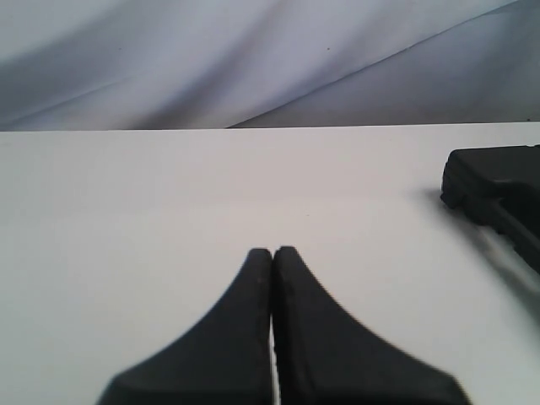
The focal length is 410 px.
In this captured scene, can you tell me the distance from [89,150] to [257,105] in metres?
0.452

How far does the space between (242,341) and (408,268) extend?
369mm

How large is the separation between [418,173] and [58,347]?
46.1cm

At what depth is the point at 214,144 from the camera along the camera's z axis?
649mm

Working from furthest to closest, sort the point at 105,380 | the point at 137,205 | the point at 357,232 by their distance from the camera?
the point at 137,205 > the point at 357,232 > the point at 105,380

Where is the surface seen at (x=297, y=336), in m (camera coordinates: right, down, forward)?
(0.005, 0.026, 0.071)

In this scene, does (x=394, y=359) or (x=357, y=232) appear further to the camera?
(x=357, y=232)

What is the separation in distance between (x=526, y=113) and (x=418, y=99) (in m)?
0.300

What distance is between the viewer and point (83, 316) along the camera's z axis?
355 mm

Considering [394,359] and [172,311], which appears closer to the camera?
[394,359]

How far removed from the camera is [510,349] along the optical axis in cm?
32.7

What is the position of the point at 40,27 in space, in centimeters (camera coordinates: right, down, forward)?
(-46.1, -31.6, 84.7)

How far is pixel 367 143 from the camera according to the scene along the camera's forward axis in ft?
2.145

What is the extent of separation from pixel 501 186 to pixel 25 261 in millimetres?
485

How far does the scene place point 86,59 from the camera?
0.894 meters

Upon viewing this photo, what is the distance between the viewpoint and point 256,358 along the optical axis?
0.207 ft

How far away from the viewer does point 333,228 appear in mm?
461

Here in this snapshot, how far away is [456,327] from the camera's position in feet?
1.134

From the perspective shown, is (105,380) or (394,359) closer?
(394,359)

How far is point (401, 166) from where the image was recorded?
585 millimetres

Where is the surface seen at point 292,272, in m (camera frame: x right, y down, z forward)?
(0.006, 0.021, 0.098)

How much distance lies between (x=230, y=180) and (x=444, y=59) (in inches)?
27.11

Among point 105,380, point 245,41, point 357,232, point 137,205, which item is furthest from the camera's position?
point 245,41
